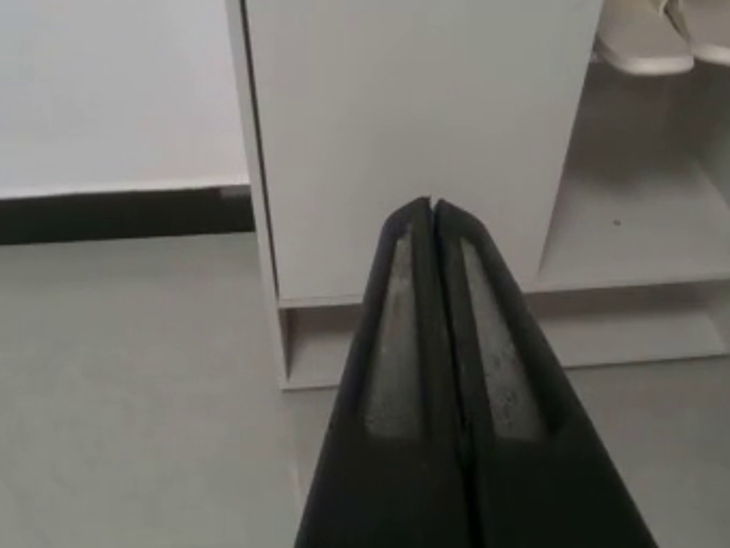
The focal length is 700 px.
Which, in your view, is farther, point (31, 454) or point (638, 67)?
point (31, 454)

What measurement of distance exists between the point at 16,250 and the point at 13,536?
0.44 metres

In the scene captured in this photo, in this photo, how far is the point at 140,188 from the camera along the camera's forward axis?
995 millimetres

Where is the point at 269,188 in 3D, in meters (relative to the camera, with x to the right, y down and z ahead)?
(-0.082, -0.075, 0.611)

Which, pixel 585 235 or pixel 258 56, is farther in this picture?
pixel 585 235

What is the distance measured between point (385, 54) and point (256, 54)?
0.321ft

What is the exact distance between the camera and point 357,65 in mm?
541

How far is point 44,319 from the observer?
0.94 m

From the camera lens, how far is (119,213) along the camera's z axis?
1015 millimetres

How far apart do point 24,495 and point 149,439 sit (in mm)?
138

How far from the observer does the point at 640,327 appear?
2.989 feet

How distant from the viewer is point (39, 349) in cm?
90.8

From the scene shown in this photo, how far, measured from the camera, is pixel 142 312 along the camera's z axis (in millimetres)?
950

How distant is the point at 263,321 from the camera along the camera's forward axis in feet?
3.08

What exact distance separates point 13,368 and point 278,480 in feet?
1.22

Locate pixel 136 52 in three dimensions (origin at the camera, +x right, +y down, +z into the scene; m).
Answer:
(-0.278, -0.269, 0.854)

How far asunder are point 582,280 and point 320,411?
33.9 centimetres

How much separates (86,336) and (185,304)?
0.13m

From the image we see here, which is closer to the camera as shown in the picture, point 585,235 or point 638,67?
point 638,67

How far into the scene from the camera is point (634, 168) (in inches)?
35.79

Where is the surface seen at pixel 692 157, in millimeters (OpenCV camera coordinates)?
(435, -154, 925)
